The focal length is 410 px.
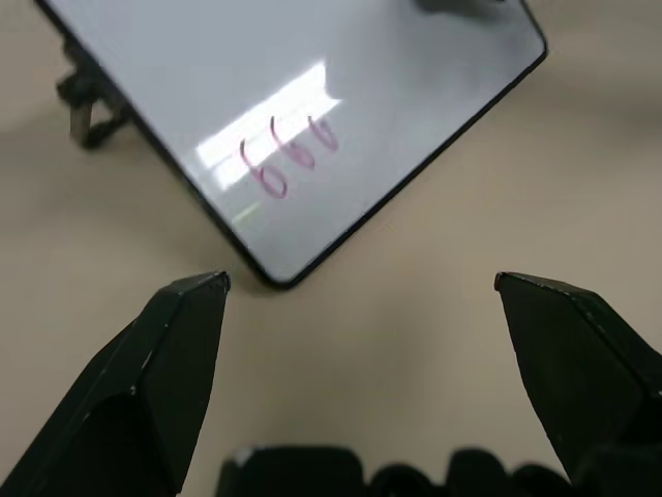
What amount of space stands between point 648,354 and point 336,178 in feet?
0.533

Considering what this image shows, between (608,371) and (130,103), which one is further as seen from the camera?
(130,103)

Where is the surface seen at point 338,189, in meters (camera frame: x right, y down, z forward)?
(0.004, -0.031, 0.210)

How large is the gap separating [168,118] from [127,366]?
0.138 meters

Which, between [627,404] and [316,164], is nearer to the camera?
[627,404]

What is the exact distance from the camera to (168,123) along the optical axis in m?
0.171

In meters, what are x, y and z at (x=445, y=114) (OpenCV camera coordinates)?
(0.071, -0.084, 0.252)

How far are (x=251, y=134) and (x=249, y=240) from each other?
0.050 meters

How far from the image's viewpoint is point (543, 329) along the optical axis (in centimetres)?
8.3

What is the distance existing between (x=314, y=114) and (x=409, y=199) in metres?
0.072

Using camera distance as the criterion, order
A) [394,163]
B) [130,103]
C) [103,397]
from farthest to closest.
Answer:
[394,163] → [130,103] → [103,397]

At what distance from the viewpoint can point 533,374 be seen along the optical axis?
8.6cm

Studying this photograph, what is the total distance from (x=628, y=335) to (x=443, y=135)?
7.97 inches

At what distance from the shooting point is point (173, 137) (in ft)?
0.565

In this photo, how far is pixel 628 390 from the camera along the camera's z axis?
6.1 cm

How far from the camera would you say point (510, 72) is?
287 mm

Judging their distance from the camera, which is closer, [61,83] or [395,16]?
[61,83]

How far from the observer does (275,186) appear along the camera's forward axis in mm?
192

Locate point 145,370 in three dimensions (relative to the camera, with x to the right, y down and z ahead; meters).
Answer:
(-0.028, 0.018, 0.060)

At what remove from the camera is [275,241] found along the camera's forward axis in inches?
7.50

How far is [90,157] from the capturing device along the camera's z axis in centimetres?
22.9

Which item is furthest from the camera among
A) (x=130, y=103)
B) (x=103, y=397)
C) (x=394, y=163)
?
(x=394, y=163)

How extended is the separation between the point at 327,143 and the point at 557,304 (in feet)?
0.501
